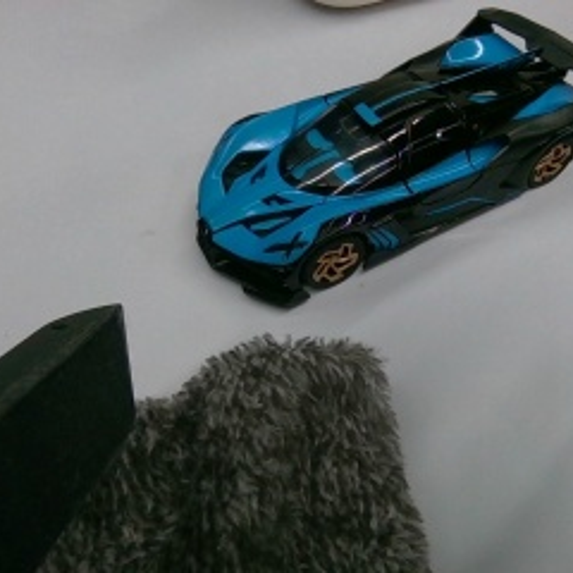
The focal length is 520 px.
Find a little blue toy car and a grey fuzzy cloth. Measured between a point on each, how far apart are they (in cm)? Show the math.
Little blue toy car: at (404, 149), depth ~ 17.1 cm
Grey fuzzy cloth: at (273, 466), depth ~ 10.9 cm
Gap across the image ~ 9.0 cm
Depth gap = 17.1 - 10.9 = 6.2 cm
Total distance = sqrt(gap across the image**2 + depth gap**2) = sqrt(9.0**2 + 6.2**2) = 10.9 cm
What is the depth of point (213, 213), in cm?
17.1
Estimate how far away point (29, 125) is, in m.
0.234
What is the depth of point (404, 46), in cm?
25.6
